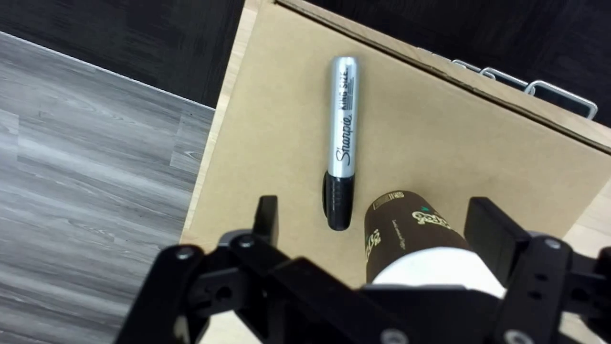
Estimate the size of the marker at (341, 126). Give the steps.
True size ≈ 13.7 cm
Edges: (336, 229), (345, 57)
Size in pixels = √((345 - 336)² + (229 - 57)²) = 172 px
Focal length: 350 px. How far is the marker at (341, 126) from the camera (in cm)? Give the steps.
Distance = focal length · true size / size in pixels = 350 · 13.7 / 172 = 27.9 cm
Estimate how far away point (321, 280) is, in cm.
8.9
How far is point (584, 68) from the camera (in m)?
1.18
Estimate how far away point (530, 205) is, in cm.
30.6
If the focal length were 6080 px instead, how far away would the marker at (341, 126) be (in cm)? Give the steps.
Distance = focal length · true size / size in pixels = 6080 · 13.7 / 172 = 484.3 cm
